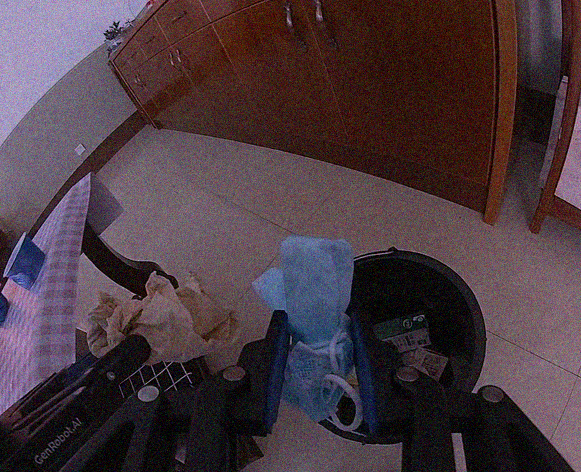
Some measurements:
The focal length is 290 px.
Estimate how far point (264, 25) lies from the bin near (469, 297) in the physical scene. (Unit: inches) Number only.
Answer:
28.6
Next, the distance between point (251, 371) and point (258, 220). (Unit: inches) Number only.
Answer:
31.7
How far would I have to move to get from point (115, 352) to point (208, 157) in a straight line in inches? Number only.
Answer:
50.0
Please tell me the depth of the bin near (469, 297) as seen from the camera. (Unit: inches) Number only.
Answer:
11.2
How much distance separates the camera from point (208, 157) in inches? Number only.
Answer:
50.8
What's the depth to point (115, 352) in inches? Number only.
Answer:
5.3
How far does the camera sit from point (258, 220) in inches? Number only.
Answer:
34.5
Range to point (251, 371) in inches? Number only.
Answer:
3.2
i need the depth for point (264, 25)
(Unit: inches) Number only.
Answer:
22.7
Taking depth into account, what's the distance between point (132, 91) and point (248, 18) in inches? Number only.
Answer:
67.7
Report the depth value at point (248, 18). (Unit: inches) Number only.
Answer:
23.0
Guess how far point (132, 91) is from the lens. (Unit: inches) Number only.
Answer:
69.7
